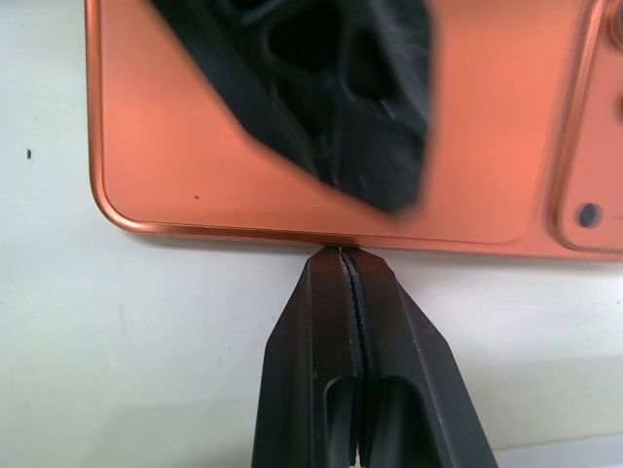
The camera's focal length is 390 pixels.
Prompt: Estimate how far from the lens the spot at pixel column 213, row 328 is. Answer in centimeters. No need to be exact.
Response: About 10 centimetres

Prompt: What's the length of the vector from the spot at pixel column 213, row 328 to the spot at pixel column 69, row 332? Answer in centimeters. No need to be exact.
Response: About 4 centimetres

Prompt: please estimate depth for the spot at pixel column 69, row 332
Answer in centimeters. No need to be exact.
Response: About 10 centimetres

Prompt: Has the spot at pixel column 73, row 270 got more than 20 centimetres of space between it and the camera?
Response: No

